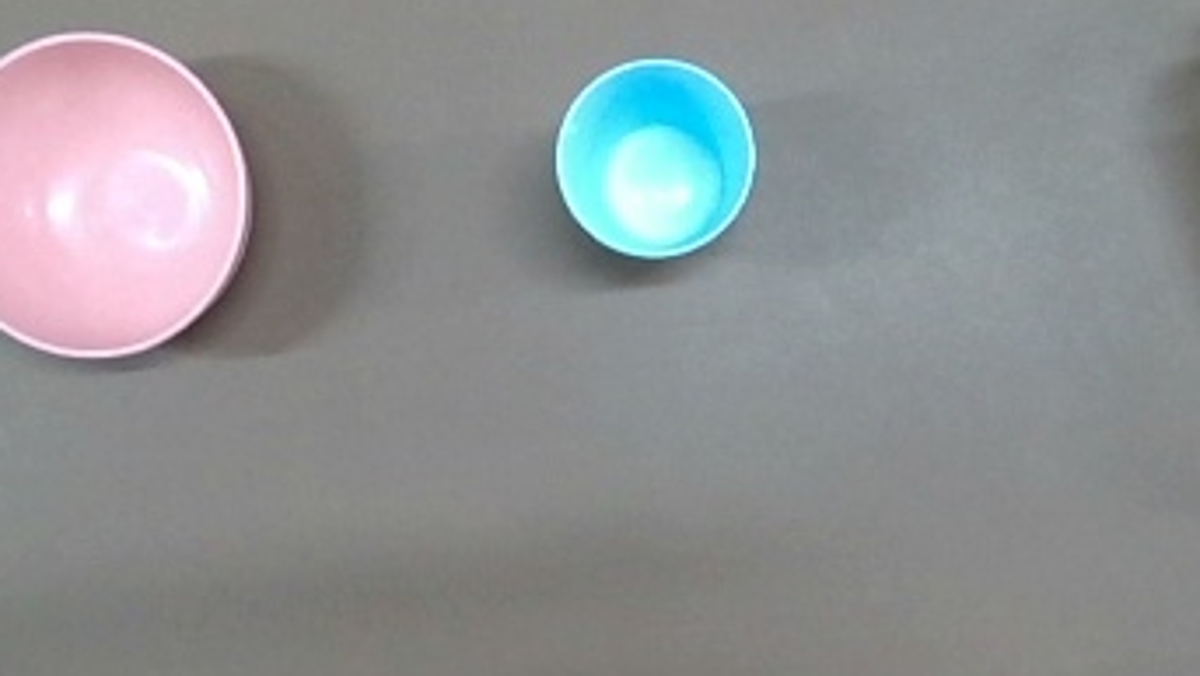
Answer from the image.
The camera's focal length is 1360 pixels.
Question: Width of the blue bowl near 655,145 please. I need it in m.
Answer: 0.080 meters

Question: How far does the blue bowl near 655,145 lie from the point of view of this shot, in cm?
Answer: 59.4 centimeters

